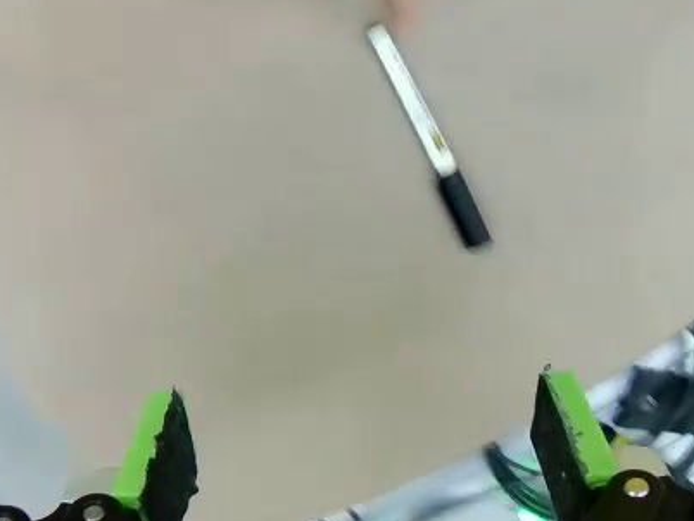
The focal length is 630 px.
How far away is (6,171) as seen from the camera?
341mm

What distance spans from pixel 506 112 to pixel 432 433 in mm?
202

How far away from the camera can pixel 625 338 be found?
1.217 feet

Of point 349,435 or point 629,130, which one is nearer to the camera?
point 629,130

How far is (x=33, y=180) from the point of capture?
0.34 m

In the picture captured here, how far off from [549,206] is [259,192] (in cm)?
16.7

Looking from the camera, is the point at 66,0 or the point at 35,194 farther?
the point at 35,194

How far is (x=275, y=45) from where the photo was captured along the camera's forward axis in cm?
32.6

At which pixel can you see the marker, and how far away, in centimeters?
(427, 133), 33.5 centimeters

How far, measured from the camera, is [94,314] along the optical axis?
36.3 cm

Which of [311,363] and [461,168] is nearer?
[461,168]

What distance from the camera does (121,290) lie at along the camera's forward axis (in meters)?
0.36

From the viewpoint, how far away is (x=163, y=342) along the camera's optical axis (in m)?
0.37

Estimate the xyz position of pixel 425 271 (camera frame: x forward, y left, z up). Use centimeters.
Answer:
(35.8, -4.5, -0.7)

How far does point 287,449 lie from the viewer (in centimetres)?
38.6

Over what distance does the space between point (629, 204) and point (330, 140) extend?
0.18m

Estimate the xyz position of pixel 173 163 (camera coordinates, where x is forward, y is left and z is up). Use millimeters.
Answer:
(341, 98, 54)

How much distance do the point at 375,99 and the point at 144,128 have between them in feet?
0.43
